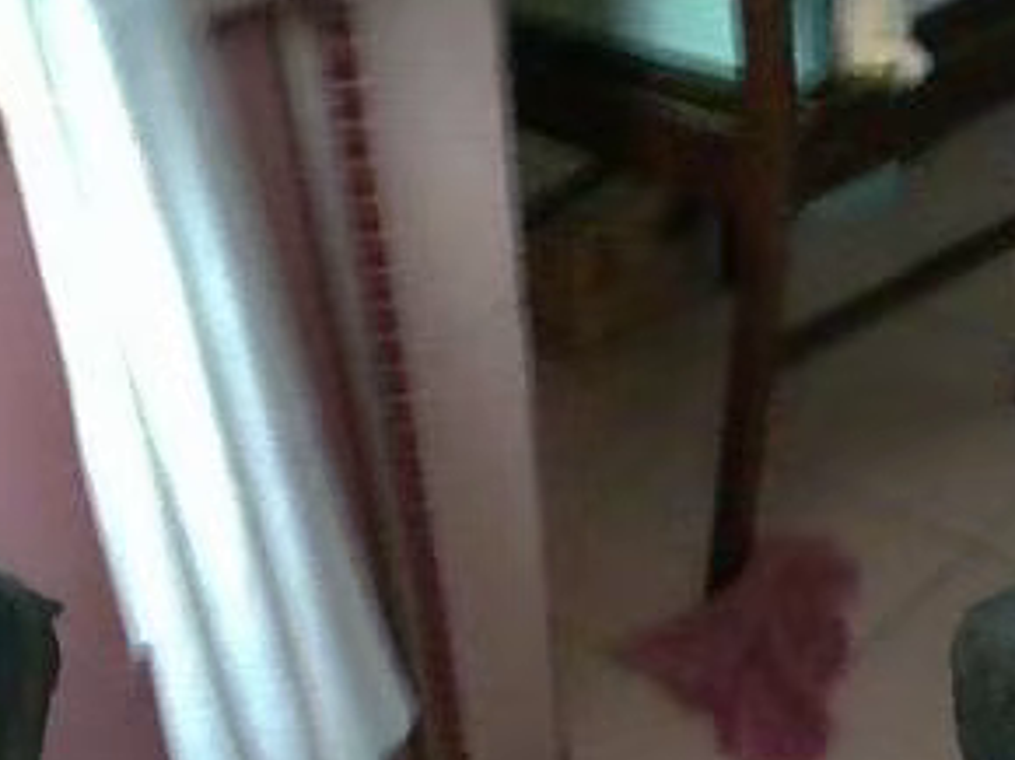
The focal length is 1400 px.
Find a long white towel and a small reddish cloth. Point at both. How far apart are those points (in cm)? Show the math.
Long white towel: at (243, 583), depth ≈ 61.2 cm
Small reddish cloth: at (754, 660), depth ≈ 111.7 cm
Difference across the image ≈ 36.7 cm
Depth difference = 111.7 - 61.2 = 50.5 cm
Total distance = sqrt(difference across the image^2 + depth difference^2) = sqrt(36.7^2 + 50.5^2) = 62.4 cm
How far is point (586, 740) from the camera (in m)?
1.102
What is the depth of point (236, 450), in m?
0.578
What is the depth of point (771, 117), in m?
0.889
